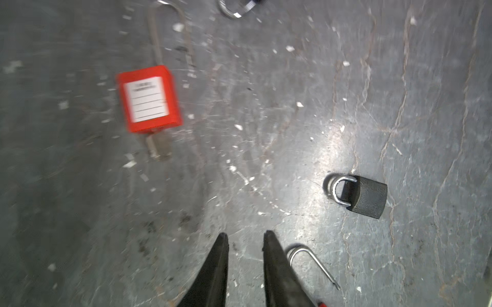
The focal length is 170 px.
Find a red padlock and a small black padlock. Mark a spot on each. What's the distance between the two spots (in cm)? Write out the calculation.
Red padlock: at (147, 93), depth: about 13.9 cm
Small black padlock: at (364, 193), depth: about 15.7 cm
Difference in the image plane: about 20.4 cm
Depth difference = 15.7 - 13.9 = 1.8 cm
Distance = sqrt(difference in the image plane^2 + depth difference^2) = sqrt(20.4^2 + 1.8^2) = 20.5 cm
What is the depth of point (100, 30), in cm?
15.5
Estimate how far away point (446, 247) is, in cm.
17.5
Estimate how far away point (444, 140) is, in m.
0.173
